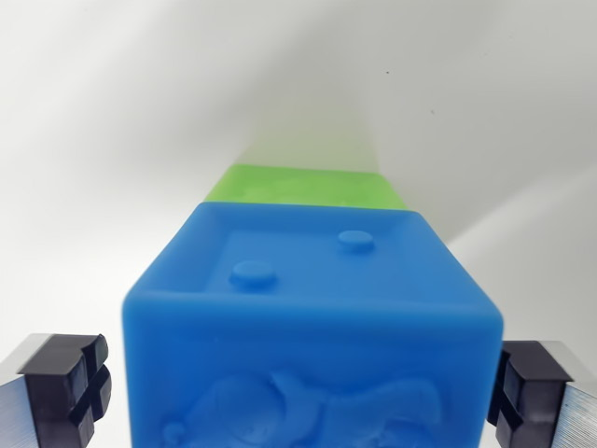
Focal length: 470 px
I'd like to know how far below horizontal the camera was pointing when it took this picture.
~72 degrees

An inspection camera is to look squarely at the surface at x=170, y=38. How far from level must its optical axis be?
~90 degrees

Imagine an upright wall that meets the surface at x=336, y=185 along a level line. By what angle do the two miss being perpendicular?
~87 degrees

